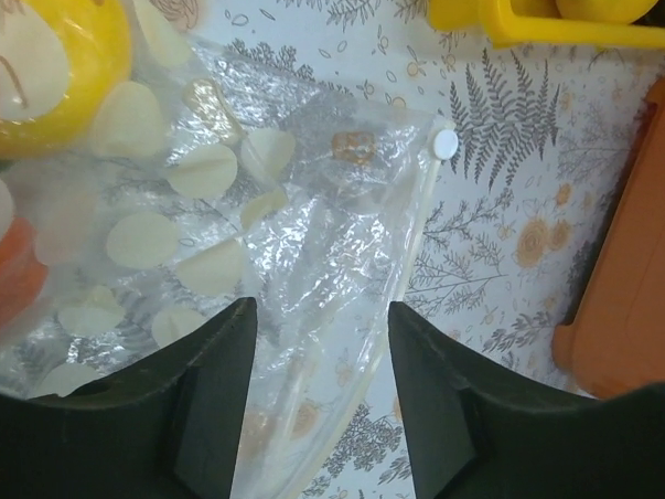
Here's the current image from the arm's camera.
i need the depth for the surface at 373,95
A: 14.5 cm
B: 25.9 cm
B
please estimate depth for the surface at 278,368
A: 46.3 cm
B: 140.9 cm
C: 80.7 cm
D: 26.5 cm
D
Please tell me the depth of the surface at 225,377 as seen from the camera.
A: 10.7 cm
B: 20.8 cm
A
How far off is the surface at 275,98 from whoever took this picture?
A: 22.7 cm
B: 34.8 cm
A
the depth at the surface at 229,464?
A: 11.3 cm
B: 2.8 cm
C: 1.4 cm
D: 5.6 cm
A
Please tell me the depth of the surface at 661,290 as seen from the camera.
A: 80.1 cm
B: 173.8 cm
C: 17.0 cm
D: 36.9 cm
D
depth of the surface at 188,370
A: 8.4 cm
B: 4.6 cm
A
